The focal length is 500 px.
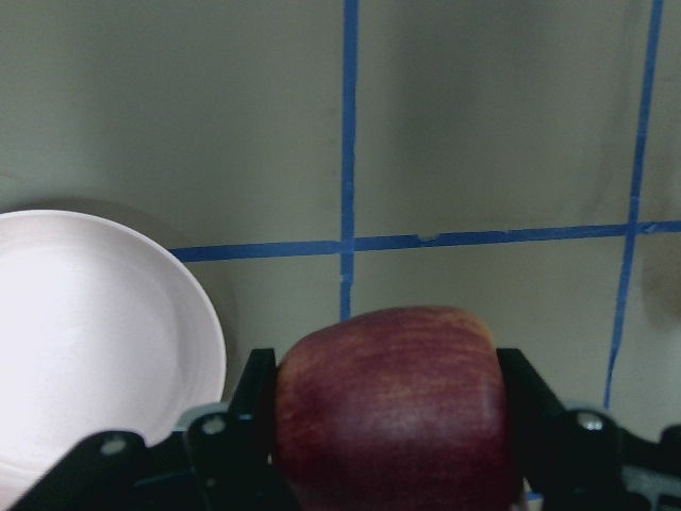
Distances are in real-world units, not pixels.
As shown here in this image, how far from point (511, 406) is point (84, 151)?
28.1cm

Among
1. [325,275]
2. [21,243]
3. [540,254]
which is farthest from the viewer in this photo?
[540,254]

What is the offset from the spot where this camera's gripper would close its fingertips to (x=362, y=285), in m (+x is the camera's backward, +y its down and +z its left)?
(-0.201, -0.015, 0.002)

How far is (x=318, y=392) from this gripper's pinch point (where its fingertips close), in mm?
29

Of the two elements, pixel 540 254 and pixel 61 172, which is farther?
pixel 540 254

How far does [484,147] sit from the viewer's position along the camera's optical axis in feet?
1.190

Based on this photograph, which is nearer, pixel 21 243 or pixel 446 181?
pixel 21 243

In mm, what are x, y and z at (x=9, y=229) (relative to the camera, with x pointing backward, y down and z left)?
(-283, -14, 194)

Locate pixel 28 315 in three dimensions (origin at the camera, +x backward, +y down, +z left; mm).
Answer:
(-305, 38, 197)

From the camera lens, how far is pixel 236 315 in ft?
1.121

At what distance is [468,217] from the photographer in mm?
371

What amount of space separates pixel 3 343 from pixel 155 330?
0.089 meters

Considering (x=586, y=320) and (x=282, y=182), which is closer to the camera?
(x=282, y=182)

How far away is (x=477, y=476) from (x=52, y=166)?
290 mm

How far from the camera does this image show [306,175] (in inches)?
13.18

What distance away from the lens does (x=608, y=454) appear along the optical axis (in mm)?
95

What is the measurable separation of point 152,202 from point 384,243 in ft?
0.518

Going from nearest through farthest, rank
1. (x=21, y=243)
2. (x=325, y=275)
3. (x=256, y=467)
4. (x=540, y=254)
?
(x=256, y=467), (x=21, y=243), (x=325, y=275), (x=540, y=254)

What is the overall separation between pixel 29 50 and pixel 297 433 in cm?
27.7

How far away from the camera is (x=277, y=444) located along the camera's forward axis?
0.452 ft

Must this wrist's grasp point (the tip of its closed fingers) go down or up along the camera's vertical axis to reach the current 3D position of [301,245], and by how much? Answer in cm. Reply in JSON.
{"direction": "up", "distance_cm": 4.4}

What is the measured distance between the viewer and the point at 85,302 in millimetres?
312

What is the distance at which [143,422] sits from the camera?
1.086ft

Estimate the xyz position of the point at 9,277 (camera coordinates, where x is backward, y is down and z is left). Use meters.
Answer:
(-0.298, 0.014, 0.204)

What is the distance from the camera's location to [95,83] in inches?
11.53

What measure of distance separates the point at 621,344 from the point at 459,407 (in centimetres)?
36.8

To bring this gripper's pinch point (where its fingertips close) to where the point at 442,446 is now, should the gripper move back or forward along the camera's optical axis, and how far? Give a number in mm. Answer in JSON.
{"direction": "back", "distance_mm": 30}
